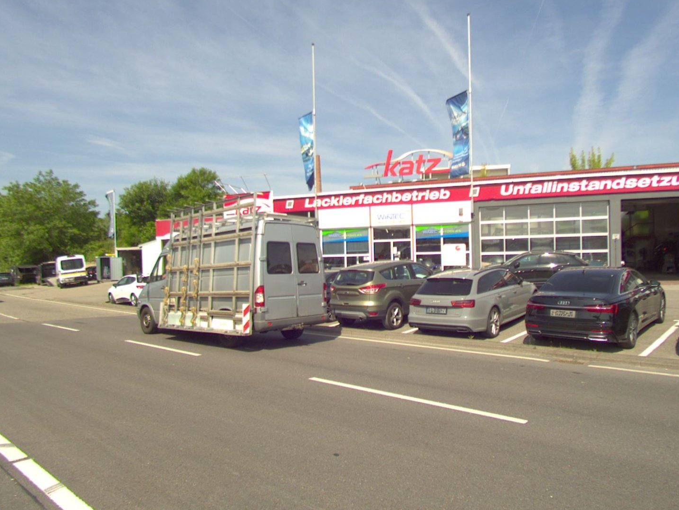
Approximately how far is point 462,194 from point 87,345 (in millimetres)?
16403

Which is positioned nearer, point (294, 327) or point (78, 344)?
point (294, 327)

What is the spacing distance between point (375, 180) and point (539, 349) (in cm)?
2155

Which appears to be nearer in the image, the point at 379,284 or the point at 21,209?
the point at 379,284

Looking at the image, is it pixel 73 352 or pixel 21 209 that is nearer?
pixel 73 352

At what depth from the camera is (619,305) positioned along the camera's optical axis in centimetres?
823

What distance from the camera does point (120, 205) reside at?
51601mm

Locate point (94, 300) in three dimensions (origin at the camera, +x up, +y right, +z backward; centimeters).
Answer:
(-248, -1351, -2646)

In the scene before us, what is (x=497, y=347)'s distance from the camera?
8.93 metres

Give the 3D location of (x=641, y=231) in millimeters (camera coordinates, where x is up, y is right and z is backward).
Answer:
(1622, 21583, -33436)

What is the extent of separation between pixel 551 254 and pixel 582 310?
10911mm

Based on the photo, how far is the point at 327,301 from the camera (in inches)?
348

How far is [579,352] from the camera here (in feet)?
26.5

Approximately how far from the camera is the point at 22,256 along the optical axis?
185 feet

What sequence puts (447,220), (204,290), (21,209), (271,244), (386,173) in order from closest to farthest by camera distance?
(271,244), (204,290), (447,220), (386,173), (21,209)

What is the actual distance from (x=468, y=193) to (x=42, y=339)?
1701 cm

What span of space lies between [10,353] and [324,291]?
634 centimetres

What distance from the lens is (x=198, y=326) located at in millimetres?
9981

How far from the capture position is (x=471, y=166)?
2126 cm

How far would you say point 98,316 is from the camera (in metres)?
18.5

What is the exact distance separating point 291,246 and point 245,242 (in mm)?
1438

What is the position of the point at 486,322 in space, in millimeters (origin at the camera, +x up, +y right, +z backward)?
(-1403, 3150, -10079)

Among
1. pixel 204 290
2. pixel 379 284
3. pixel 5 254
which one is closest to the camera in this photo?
pixel 204 290
